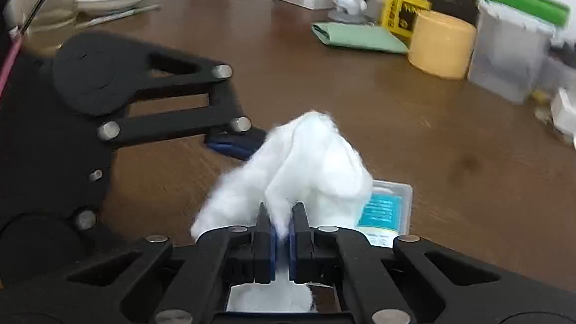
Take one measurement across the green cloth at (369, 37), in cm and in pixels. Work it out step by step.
True span: about 15.0 cm
Opposite edges: (312, 31), (401, 41)
Span in pixels = sqrt((401 - 312)^2 + (41 - 31)^2) = 90 px
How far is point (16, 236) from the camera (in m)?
0.11
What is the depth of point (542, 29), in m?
0.39
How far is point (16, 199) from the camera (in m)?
0.12
